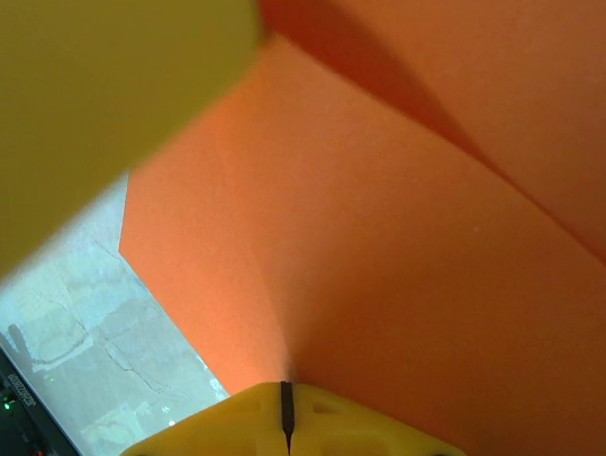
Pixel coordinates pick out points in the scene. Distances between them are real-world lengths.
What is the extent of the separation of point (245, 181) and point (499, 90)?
0.044 metres

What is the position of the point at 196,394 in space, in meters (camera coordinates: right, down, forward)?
(-0.032, 0.049, 0.127)

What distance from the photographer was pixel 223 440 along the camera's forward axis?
0.225 feet

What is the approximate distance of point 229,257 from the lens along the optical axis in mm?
88

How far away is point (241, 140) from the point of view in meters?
0.076

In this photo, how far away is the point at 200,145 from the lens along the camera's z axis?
84 mm

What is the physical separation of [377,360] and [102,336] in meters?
0.135

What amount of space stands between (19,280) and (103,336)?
10.5 centimetres

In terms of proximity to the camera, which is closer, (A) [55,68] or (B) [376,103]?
(A) [55,68]

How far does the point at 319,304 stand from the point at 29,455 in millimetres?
388

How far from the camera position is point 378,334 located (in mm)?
69

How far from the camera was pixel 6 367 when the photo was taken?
36.9 centimetres

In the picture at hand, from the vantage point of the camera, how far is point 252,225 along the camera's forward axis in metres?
0.080

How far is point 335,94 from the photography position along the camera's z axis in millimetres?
60

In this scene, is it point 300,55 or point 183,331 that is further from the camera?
point 183,331

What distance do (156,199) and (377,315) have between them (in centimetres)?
6.0

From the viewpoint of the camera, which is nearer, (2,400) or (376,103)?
(376,103)

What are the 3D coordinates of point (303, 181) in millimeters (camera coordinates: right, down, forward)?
(0, -7, 69)

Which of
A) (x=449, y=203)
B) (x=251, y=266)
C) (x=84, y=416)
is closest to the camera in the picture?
(x=449, y=203)

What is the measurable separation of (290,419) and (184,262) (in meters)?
0.046

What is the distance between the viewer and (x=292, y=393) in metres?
0.083

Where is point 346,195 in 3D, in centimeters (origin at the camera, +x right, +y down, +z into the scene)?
(0.6, -0.5, 6.4)

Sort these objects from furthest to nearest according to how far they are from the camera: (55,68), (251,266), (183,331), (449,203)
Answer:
(183,331), (251,266), (449,203), (55,68)
